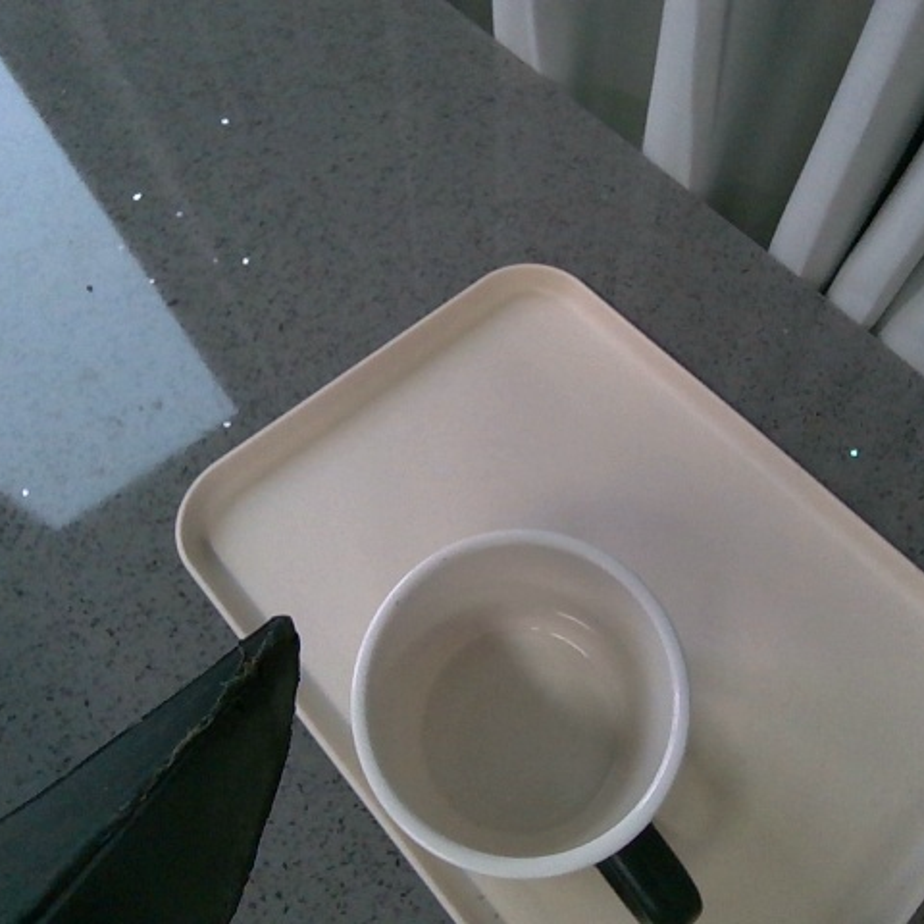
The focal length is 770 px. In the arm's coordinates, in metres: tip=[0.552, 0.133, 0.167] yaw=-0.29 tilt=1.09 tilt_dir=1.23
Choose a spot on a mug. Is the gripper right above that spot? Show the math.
Mug: pixel (518, 701)
Going straight down, the gripper lands at: (519, 836)
Offset right in the picture ≈ -0.002 m
Offset up in the picture ≈ 0.046 m
Picture right, in the arm's axes = (cos(yaw), sin(yaw)) = (cos(-0.29), sin(-0.29)) = (0.958, -0.286)
Picture up, in the arm's axes = (-sin(yaw), cos(yaw)) = (0.286, 0.958)
Move = offset right × picture right + offset up × picture up = -0.002 × (0.958, -0.286) + 0.046 × (0.286, 0.958) = (0.011, 0.045) m
New position = tip + move = (0.552, 0.133) + (0.011, 0.045) = (0.563, 0.178) m
Length of the move = √(0.011² + 0.045²) = 0.046 m
Lined up (within 0.02 m)? 0.046 ≥ 0.02, so no
